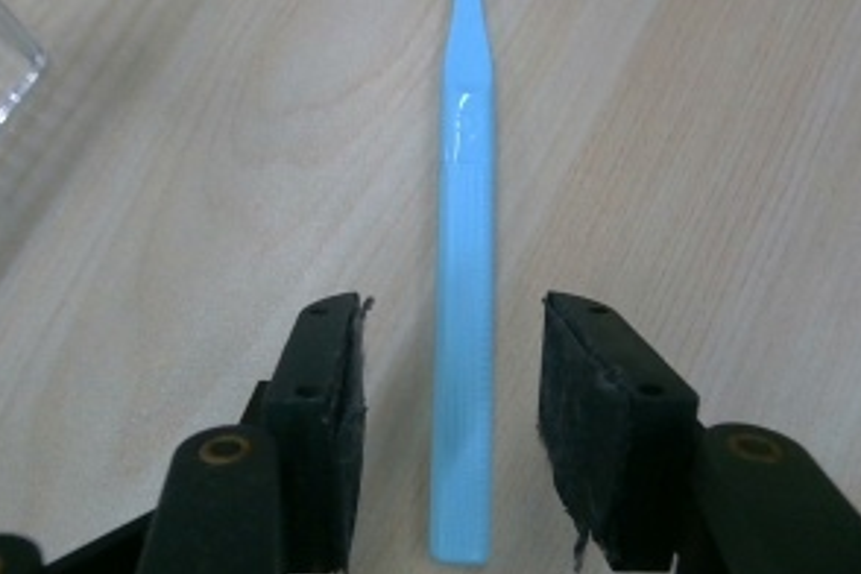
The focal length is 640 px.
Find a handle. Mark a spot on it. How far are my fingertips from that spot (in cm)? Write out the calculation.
Where the fingertips would meet: pixel (461, 335), depth: about 11.2 cm
Handle: pixel (464, 311), depth: about 13.0 cm
Ahead = object depth - fingertip depth = 13.0 - 11.2 = 1.8 cm
Right of the fingertips: about 0.2 cm
Down from the fingertips: about -0.4 cm
Straight-line distance = sqrt(ahead^2 + right^2 + down^2) = sqrt(1.8^2 + 0.2^2 + (-0.4)^2) = 1.9 cm
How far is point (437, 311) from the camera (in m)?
0.13
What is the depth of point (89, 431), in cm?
13.1
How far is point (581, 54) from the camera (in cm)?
15.0
